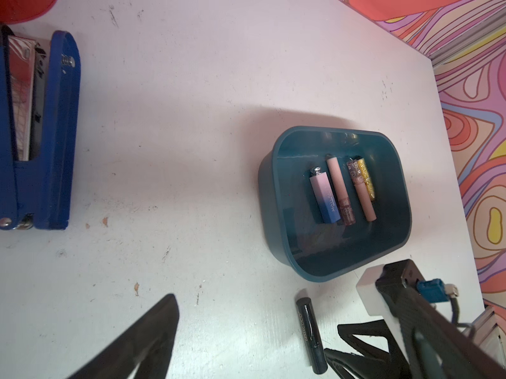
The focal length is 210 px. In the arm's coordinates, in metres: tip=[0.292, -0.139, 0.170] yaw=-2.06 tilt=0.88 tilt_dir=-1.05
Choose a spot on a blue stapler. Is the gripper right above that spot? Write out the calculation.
Blue stapler: pixel (36, 178)
Spot straight below the gripper: (199, 270)
Gap right in the picture: about -0.125 m
Gap up in the picture: about 0.068 m
Picture right, in the arm's axes = (cos(yaw), sin(yaw)) = (cos(-2.06), sin(-2.06)) = (-0.470, -0.883)
Picture up, in the arm's axes = (-sin(yaw), cos(yaw)) = (0.883, -0.470)
Move = gap right * picture right + gap up * picture up = -0.125 * (-0.470, -0.883) + 0.068 * (0.883, -0.470) = (0.119, 0.078) m
New position = tip + move = (0.292, -0.139) + (0.119, 0.078) = (0.411, -0.061) m
Distance to move = sqrt(0.119^2 + 0.078^2) = 0.142 m
Lined up (within 0.02 m)? 0.142 >= 0.02, so no
